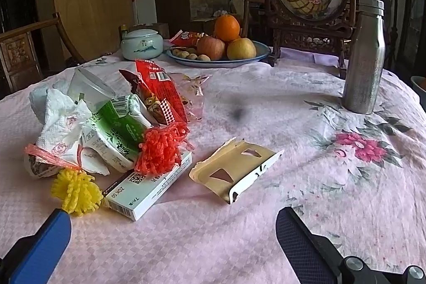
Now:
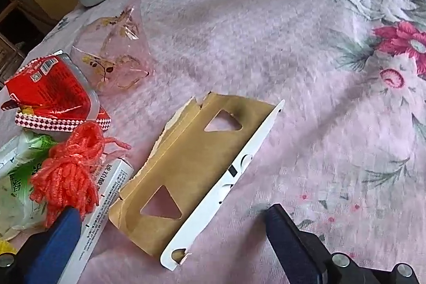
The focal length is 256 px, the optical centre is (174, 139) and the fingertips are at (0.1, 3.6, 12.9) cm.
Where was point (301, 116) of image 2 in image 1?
[290, 161]
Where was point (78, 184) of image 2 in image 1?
[173, 149]
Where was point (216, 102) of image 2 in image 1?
[246, 145]
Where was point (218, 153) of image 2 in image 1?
[249, 163]
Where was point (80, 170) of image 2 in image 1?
[174, 144]
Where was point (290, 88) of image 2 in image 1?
[285, 148]
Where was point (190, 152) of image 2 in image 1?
[234, 159]
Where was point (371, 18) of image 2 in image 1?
[336, 129]
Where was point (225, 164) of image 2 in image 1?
[253, 167]
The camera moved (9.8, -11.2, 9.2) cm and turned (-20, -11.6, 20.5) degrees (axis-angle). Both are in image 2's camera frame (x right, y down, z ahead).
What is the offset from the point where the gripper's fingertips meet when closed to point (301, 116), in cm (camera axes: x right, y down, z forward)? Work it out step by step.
Match in image 1: (290, 161)
Lens distortion: noticeable, but triangulation still works here
Without the rotation = (290, 161) rotated by (20, 11.6, -20.5) degrees = (353, 6)
Disparity in y = 6 − 116 = -110 px
Pixels from centre = 6 − 139 = -133 px
Depth = (focal length × move down − pixels from centre × move ahead) ÷ disparity = (256 × (-11.2) − (-133) × 9.2) ÷ (-110) = (-2867.2 − (-1223.6)) ÷ (-110) = -1643.6 ÷ (-110) = 14.9 cm
Right of the camera ≈ 8.1 cm
Down from the camera ≈ -1.5 cm
Offset = (right, down, depth) − fingertips = (8.1, -1.5, 14.9) − (0.1, 3.6, 12.9) = (8.0, -5.1, 2.0) cm
If I closed now, would that point be between the fingertips? no
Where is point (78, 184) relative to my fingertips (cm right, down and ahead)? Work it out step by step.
Match in image 1: (173, 149)
Lens distortion: small
Without the rotation = (173, 149) rotated by (20, 11.6, -20.5) degrees = (213, 48)
Disparity in y = 48 − 184 = -136 px
Pixels from centre = 48 − 139 = -91 px
Depth = (focal length × move down − pixels from centre × move ahead) ÷ disparity = (256 × (-11.2) − (-91) × 9.2) ÷ (-136) = (-2867.2 − (-837.2)) ÷ (-136) = -2030 ÷ (-136) = 14.9 cm
Right of the camera ≈ -6.0 cm
Down from the camera ≈ 2.8 cm
Offset = (right, down, depth) − fingertips = (-6.0, 2.8, 14.9) − (0.1, 3.6, 12.9) = (-6.1, -0.8, 2.0) cm
If I closed now, would that point be between the fingertips? no
